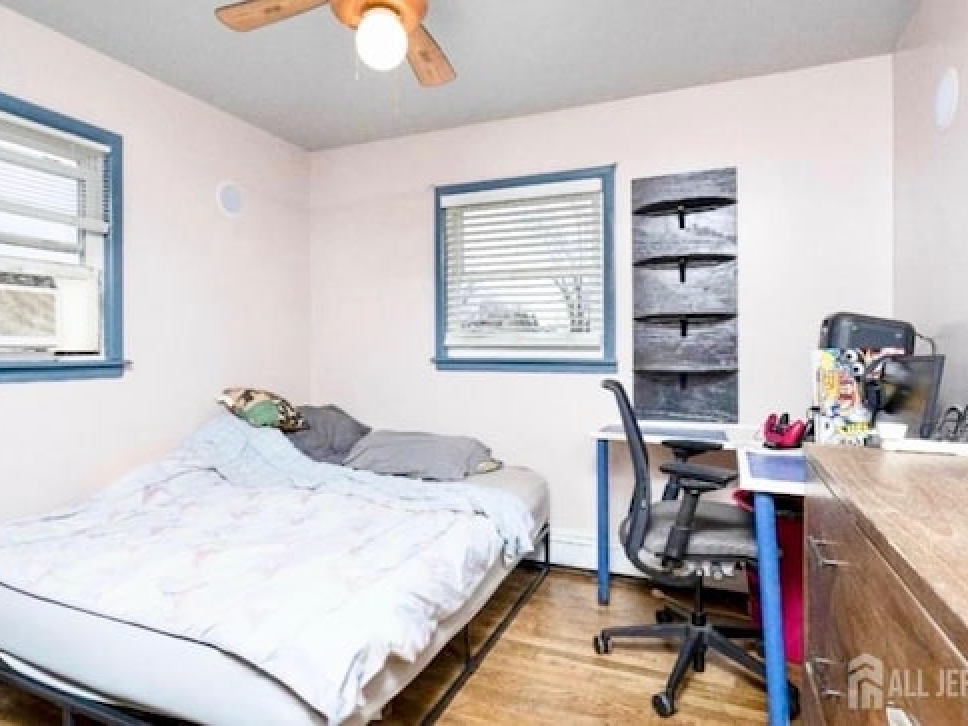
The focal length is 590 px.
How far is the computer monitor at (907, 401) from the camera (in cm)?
174.6
